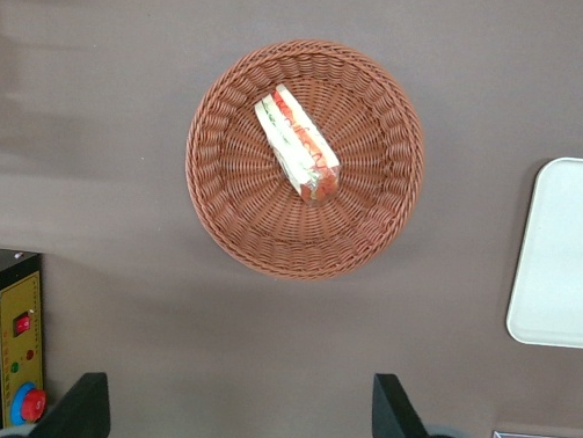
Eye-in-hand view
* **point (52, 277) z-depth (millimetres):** 641
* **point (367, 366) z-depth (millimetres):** 664
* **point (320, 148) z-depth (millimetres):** 495
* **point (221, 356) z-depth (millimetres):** 662
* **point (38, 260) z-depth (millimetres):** 624
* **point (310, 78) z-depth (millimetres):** 576
